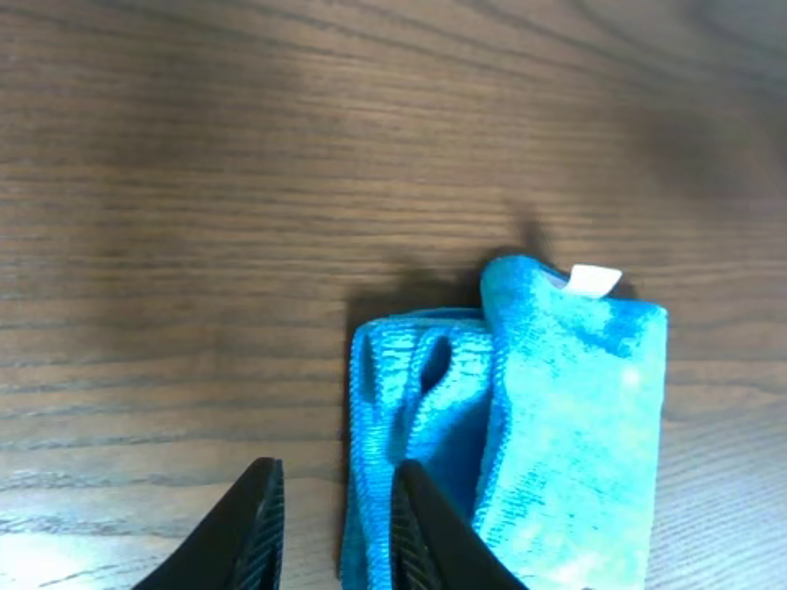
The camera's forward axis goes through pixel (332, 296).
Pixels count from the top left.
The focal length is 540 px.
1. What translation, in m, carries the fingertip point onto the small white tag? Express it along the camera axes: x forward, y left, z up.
(0.142, -0.117, 0.041)
